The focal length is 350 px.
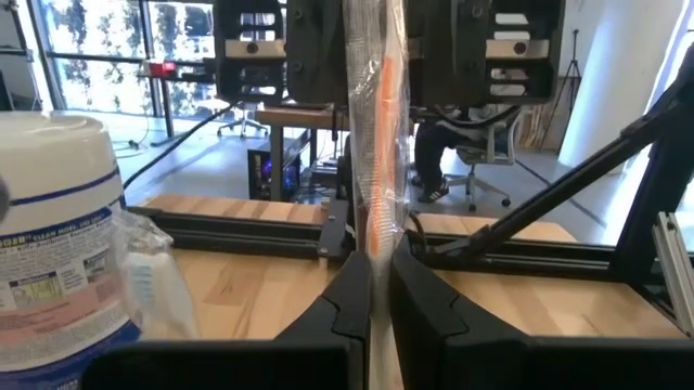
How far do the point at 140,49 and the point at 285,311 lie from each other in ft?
15.425

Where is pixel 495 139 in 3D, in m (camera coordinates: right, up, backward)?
(0.995, 0.404, -2.392)

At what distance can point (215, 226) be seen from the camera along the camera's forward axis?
52.6 centimetres

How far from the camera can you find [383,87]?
0.105 m

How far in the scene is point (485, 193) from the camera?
3012 mm

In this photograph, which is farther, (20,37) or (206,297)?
(20,37)

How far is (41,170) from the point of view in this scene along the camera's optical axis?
19.2 cm

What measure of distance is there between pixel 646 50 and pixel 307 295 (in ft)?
14.152

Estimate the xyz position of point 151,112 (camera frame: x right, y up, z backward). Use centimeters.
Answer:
(-238.2, 103.7, -419.0)

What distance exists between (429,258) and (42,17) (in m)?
5.437

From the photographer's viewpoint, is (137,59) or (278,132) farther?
(137,59)

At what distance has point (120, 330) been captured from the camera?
0.835ft

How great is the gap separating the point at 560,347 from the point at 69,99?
5.504 meters

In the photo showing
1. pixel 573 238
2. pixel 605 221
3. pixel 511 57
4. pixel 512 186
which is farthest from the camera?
pixel 512 186

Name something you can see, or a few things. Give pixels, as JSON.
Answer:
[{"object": "clear wrapper", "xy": [374, 163]}]

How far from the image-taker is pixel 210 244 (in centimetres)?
48.9

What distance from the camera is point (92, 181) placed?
0.218 m

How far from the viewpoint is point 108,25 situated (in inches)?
155.80
